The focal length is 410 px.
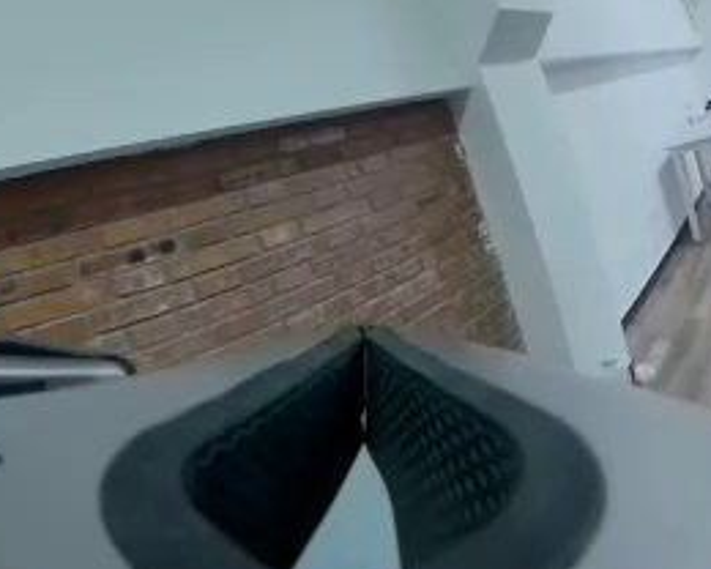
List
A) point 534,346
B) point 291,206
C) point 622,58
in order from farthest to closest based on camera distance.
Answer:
point 622,58, point 534,346, point 291,206

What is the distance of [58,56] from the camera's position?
67.1 cm

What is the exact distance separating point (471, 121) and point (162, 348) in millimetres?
1245

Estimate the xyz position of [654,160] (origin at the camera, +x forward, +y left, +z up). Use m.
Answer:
(2.734, -2.358, 0.804)

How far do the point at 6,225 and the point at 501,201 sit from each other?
1.50 metres

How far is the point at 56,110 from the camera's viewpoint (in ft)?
2.26

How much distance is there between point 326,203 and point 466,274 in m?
0.62

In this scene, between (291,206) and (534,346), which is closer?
(291,206)

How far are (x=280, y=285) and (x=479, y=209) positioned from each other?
0.85 meters

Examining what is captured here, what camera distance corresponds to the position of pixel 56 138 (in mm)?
698

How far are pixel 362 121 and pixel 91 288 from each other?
0.90 meters

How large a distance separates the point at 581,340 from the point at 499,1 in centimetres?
131.3

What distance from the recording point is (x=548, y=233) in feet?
4.81

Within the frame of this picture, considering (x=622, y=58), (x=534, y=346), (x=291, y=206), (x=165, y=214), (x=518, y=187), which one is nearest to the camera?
(x=165, y=214)

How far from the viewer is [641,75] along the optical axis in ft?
9.06

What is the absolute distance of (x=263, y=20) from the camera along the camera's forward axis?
2.992 feet

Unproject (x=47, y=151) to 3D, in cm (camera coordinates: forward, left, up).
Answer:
(69.1, 61.8, 21.8)

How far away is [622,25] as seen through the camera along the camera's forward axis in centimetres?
228.1

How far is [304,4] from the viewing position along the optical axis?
973 mm

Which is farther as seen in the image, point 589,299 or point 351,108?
point 589,299

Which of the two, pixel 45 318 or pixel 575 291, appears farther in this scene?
pixel 575 291

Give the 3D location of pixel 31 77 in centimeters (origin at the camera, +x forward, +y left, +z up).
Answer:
(65.1, 68.0, 36.5)

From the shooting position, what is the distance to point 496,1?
110.3 cm
